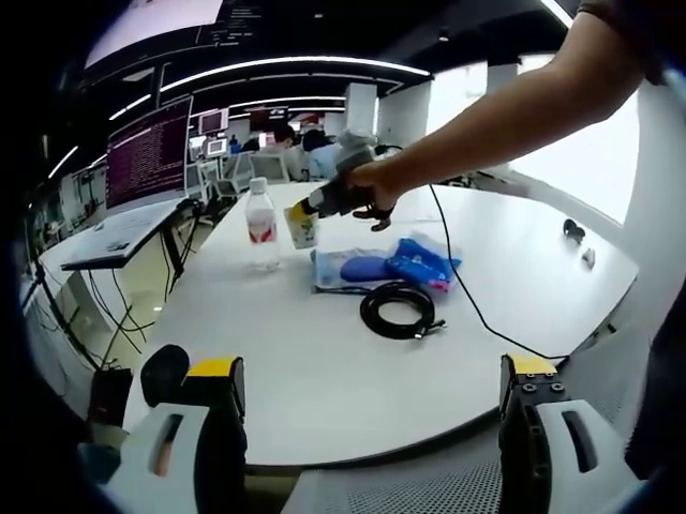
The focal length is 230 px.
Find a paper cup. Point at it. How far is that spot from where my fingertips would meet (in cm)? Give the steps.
Where the fingertips would meet: pixel (360, 351), depth ≈ 12.4 cm
Paper cup: pixel (303, 229), depth ≈ 40.7 cm
Ahead = object depth - fingertip depth = 40.7 - 12.4 = 28.3 cm
Right of the fingertips ≈ -11.0 cm
Down from the fingertips ≈ -11.4 cm
Total distance = √(ahead² + right² + down²) = √(28.3² + (-11.0)² + (-11.4)²) = 32.4 cm
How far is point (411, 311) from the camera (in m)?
0.349
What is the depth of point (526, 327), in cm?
31.8
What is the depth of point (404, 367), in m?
0.261
